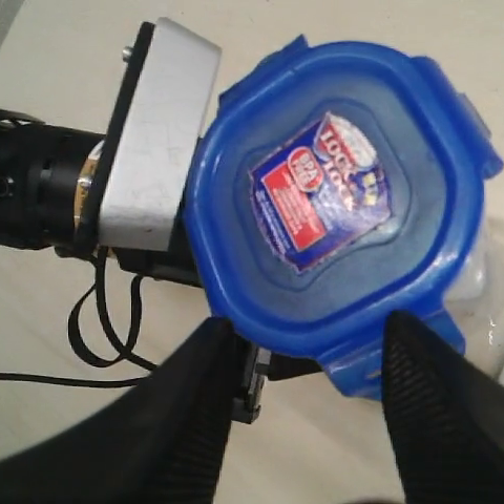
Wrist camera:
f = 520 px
Could a parallel gripper set to 0.05m close around the small blue plastic lid? No.
Estimate the camera's range to the small blue plastic lid. Answer in m. Leave out the unit. 0.13
